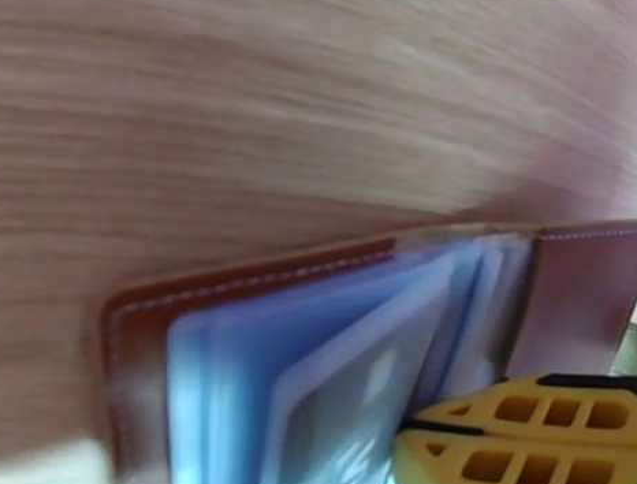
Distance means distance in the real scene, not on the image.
[request] Can you estimate how far pixel (x=129, y=347) is from pixel (x=104, y=386)?
[reply] Roughly 0.9 cm.
[request] Please tell me the depth of pixel (x=315, y=302) as seen from the camera.
[reply] Roughly 10.1 cm.
[request] Roughly how far is pixel (x=15, y=55) from pixel (x=477, y=317) in the actual scene?
[reply] Roughly 11.5 cm.
[request] What's the z-distance of pixel (x=477, y=317) from the camera?
[reply] Roughly 13.6 cm.
[request] Judging from the image, how far is pixel (x=532, y=187) from pixel (x=315, y=302)?
[reply] Roughly 6.8 cm.
[request] please estimate depth for pixel (x=532, y=187)
[reply] Roughly 13.5 cm.
[request] Which is further off, pixel (x=15, y=55) or pixel (x=104, y=386)?
[reply] Pixel (x=104, y=386).
